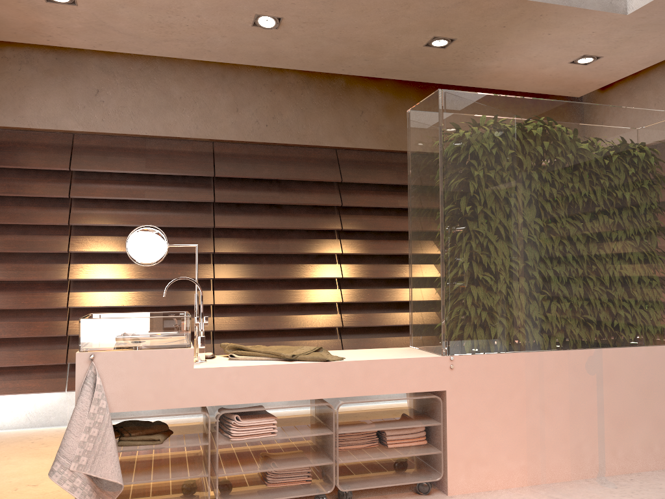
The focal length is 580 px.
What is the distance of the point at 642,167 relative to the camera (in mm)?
2906

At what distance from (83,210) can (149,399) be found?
2.27 meters

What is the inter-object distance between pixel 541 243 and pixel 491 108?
676 mm

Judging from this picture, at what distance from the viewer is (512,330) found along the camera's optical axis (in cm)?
265

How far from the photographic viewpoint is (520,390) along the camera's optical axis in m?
2.65

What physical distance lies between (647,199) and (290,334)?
8.53 ft

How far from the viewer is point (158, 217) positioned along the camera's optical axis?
4146 millimetres

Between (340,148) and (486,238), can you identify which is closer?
(486,238)

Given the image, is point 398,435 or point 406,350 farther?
point 406,350

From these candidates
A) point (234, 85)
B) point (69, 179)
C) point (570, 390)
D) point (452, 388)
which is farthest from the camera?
point (234, 85)

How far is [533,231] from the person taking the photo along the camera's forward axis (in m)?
2.71

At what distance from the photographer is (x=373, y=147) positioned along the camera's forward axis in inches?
184

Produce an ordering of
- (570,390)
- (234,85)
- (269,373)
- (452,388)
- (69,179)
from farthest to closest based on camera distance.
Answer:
(234,85) > (69,179) > (570,390) > (452,388) > (269,373)

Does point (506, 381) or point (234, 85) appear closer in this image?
point (506, 381)

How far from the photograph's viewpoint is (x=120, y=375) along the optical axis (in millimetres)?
2174

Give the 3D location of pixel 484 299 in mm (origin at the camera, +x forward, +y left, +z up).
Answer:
(2618, -689, -229)

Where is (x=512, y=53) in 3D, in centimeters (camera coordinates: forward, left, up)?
(399, -125, 136)

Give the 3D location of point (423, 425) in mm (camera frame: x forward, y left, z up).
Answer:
(2509, -398, -768)

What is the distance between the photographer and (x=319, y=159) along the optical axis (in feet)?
15.0

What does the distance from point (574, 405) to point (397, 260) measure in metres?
2.16

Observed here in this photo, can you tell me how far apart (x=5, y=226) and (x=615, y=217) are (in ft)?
12.4

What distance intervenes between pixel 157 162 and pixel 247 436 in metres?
2.50

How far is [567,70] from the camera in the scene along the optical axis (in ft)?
14.2
